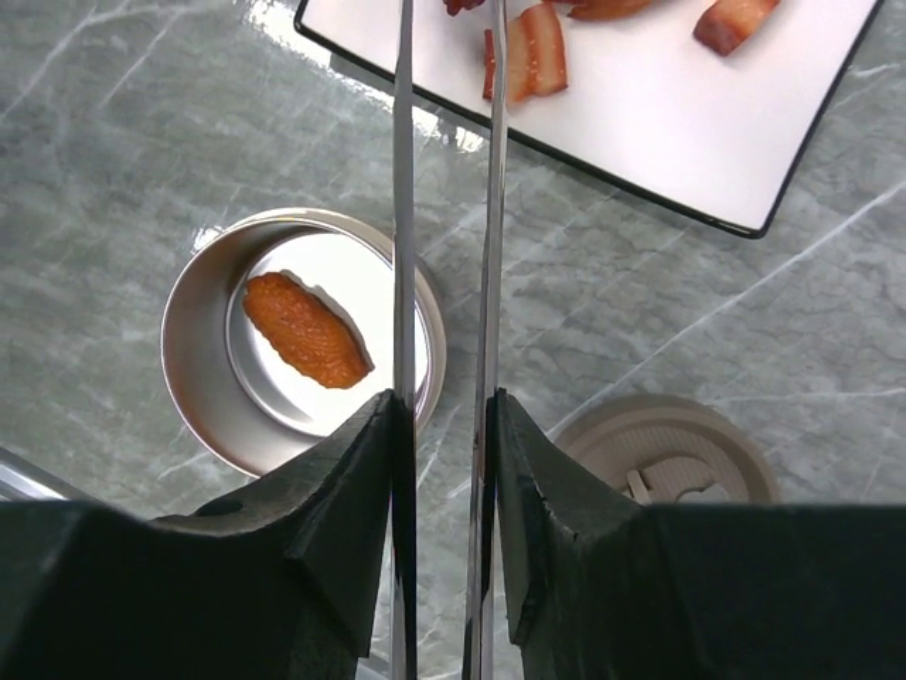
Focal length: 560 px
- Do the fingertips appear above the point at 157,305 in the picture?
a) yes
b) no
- b
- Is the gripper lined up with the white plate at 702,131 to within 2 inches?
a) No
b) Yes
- a
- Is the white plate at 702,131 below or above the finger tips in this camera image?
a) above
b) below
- a
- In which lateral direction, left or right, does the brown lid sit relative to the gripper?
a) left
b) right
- b
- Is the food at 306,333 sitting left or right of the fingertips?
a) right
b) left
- b
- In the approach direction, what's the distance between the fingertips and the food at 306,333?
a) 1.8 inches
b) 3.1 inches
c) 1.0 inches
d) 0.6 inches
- b
